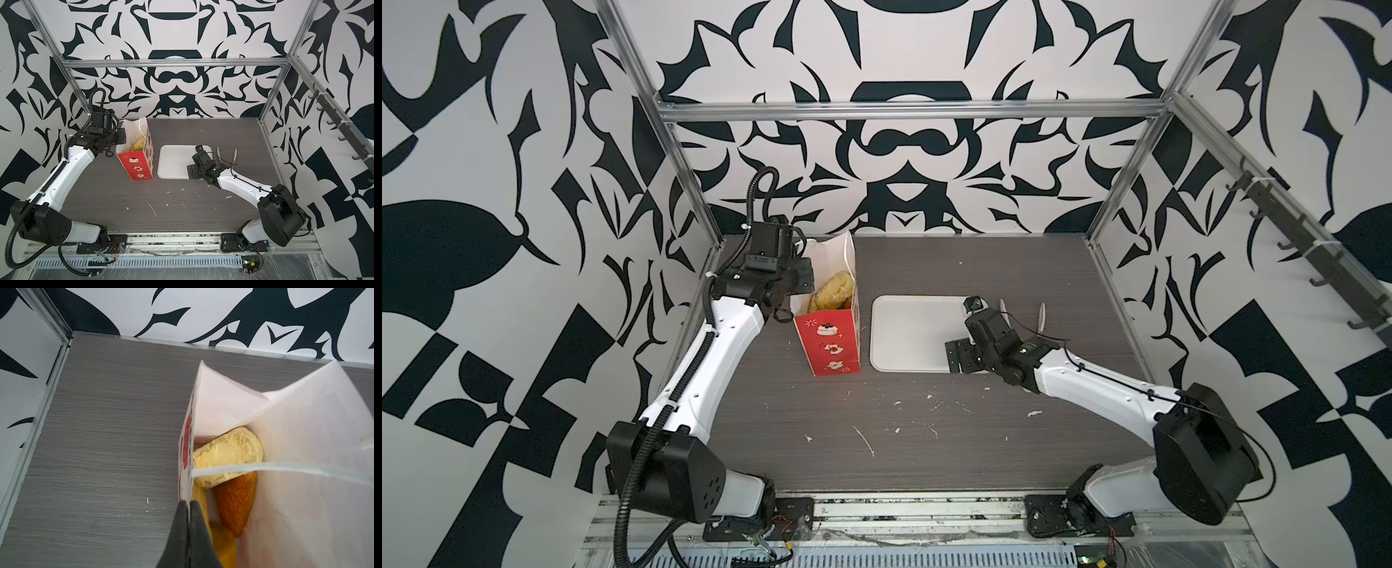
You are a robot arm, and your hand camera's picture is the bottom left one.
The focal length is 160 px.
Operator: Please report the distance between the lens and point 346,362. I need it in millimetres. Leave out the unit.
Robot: 485
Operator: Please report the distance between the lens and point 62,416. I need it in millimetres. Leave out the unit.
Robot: 350
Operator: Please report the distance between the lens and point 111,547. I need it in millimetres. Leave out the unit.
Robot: 293
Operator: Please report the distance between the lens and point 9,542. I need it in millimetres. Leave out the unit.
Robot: 283
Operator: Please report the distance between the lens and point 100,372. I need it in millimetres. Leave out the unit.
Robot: 388
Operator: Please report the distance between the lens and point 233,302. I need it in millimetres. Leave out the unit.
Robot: 355
